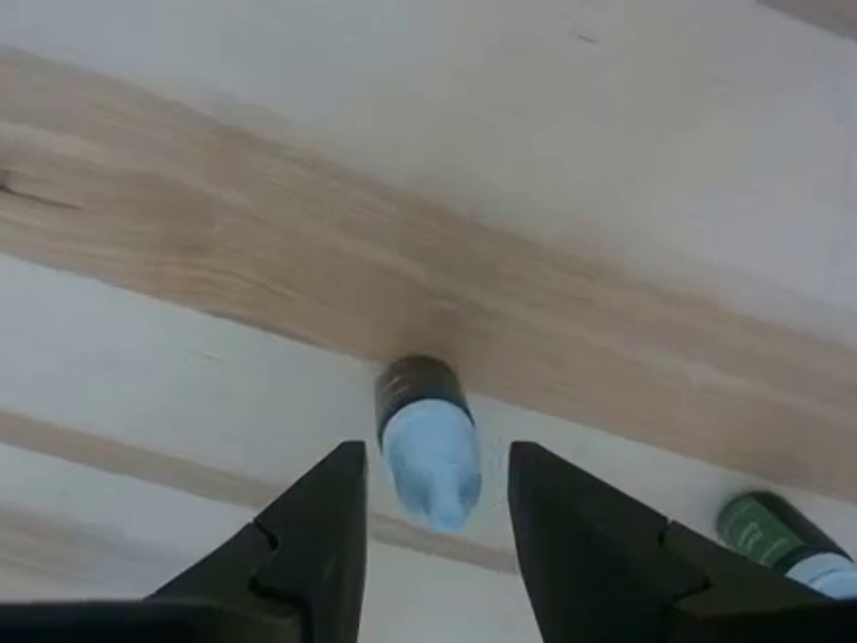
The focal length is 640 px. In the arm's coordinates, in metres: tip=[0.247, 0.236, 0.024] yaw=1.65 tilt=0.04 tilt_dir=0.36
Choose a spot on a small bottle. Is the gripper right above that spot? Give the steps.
Small bottle: at (428, 438)
Spot straight below the gripper: (433, 436)
Error right in the image ≈ -0.001 m
Error up in the image ≈ -0.001 m
Image right, in the arm's axes = (cos(yaw), sin(yaw)) = (cos(1.65), sin(1.65)) = (-0.079, 0.997)
Image up, in the arm's axes = (-sin(yaw), cos(yaw)) = (-0.997, -0.079)
Move = error right × image right + error up × image up = -0.001 × (-0.079, 0.997) + (-0.001) × (-0.997, -0.079) = (0.001, -0.001) m
Target = tip + move = (0.247, 0.236) + (0.001, -0.001) = (0.248, 0.235) m
Distance to move = √(0.001² + (-0.001)²) = 0.001 m
Lined up (within 0.02 m)? 0.001 < 0.02, so yes
